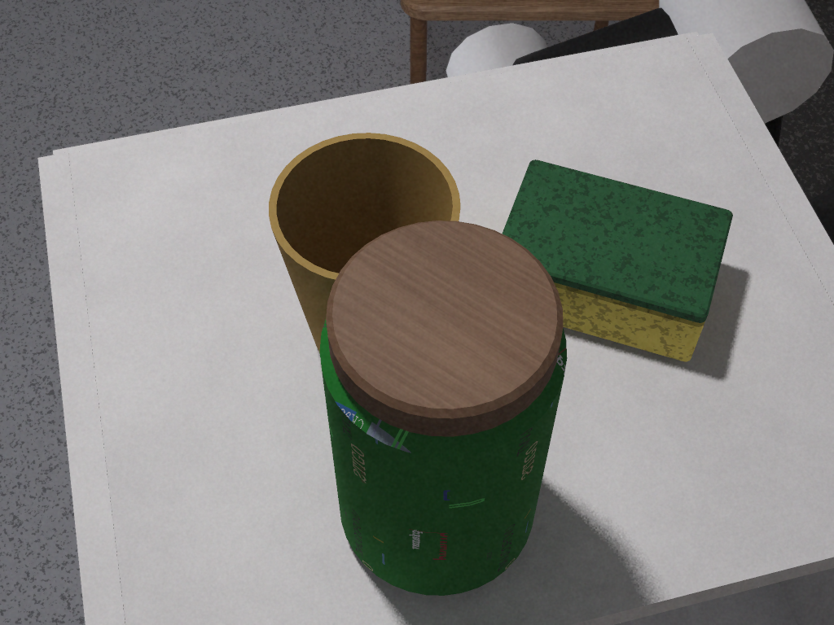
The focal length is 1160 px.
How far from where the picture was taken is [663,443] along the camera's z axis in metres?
0.48

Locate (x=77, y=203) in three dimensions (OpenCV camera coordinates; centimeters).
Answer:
(-16.1, -5.1, 54.9)

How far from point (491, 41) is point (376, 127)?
1.503 ft

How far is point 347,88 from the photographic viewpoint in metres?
2.38

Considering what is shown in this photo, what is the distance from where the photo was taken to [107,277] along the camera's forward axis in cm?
52.5

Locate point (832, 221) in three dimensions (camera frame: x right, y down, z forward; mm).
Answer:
(455, -99, 1267)

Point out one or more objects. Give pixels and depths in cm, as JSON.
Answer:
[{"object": "sponge", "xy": [622, 255], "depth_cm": 48.6}]

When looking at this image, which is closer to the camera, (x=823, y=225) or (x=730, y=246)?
(x=730, y=246)

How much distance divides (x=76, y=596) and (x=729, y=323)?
4.900 feet

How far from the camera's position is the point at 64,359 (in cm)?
50.0

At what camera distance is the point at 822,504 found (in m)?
0.46

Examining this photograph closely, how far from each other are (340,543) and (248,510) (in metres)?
0.04

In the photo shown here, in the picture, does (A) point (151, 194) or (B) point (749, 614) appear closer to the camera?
(A) point (151, 194)

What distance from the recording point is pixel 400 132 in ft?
1.88

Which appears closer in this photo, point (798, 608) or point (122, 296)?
point (122, 296)

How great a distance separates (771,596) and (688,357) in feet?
0.70

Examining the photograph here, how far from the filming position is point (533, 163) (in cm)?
51.4

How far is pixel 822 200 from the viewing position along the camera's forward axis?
1.28 m
